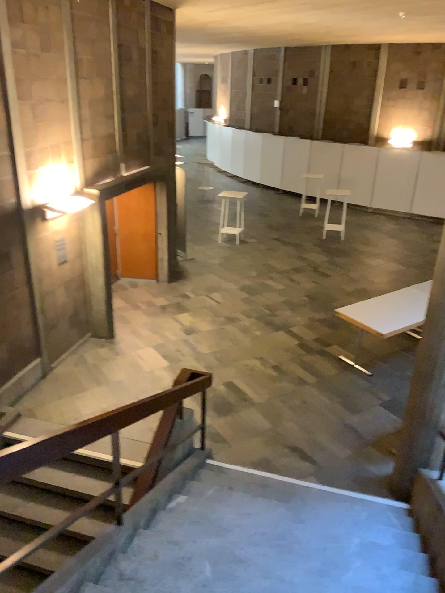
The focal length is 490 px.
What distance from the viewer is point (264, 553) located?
3082 mm

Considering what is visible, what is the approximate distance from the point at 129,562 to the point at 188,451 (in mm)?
1909

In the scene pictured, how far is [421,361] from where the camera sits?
13.9 feet

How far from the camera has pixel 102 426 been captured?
2598mm

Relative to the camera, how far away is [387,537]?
361cm

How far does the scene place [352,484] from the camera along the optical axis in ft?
15.8

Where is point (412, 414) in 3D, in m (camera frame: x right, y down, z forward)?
(1.69, 1.10, 4.34)

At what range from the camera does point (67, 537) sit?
111 inches

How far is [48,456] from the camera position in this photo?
84.1 inches

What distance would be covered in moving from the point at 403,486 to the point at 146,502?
2.43 metres

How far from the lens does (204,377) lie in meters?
4.18

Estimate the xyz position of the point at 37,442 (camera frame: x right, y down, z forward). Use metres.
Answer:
(-0.78, 0.65, 2.08)

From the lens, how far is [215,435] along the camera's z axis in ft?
16.4

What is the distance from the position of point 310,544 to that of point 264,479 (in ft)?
3.80

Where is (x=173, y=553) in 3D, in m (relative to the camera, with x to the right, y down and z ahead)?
(-0.28, 1.56, 2.90)
